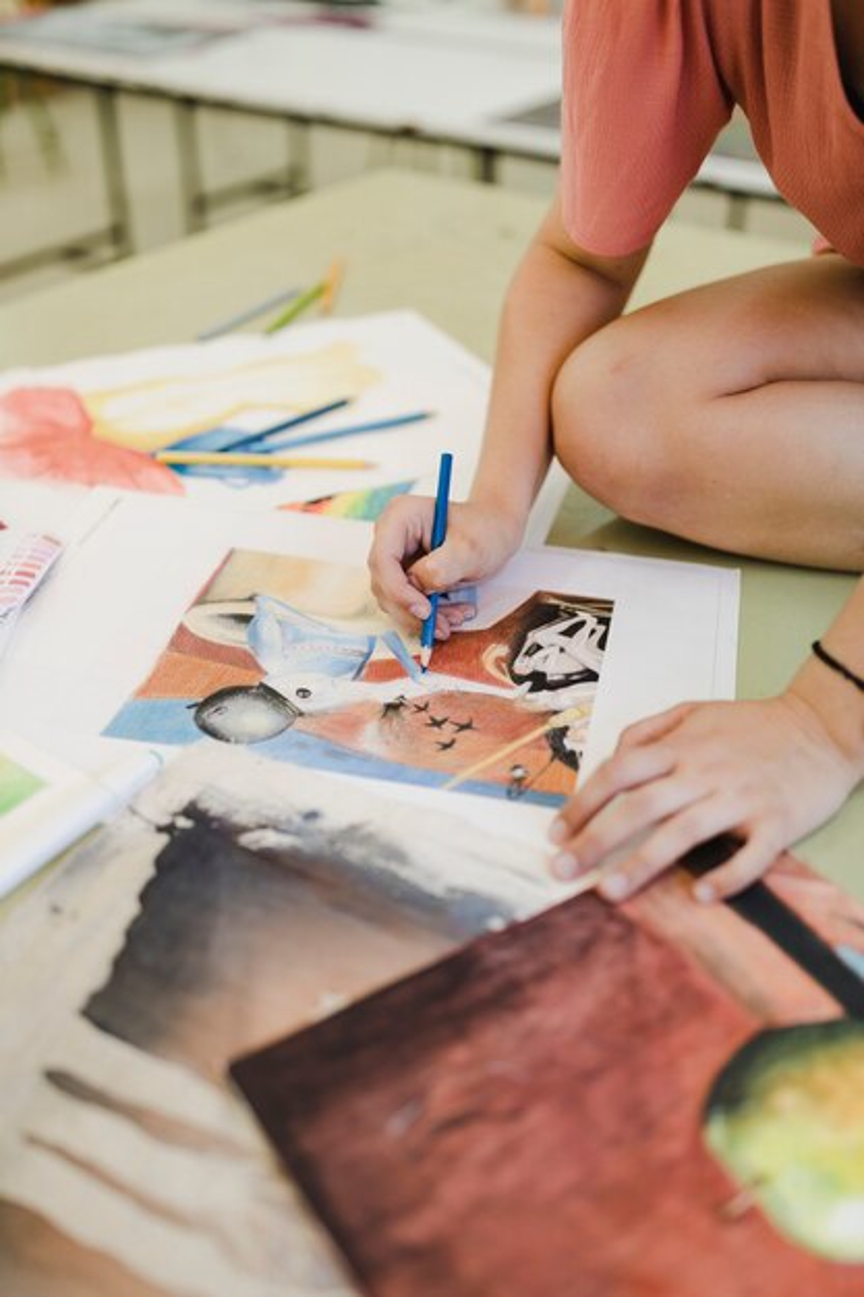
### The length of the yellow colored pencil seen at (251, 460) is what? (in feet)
The estimated length of the yellow colored pencil seen at (251, 460) is 0.6 feet.

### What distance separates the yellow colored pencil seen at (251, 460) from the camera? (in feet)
By my estimate, the yellow colored pencil seen at (251, 460) is 4.8 feet from the camera.

